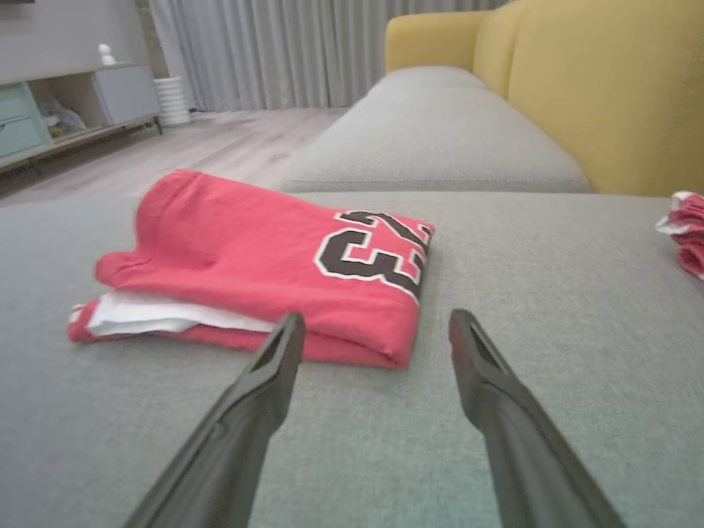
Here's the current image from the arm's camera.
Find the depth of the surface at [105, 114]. Around 237.6 centimeters
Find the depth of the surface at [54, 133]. Around 217.4 centimeters
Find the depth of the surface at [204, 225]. Around 26.3 centimeters
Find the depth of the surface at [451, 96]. Around 115.4 centimeters
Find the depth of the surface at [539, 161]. Around 60.2 centimeters
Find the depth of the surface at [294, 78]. Around 351.2 centimeters
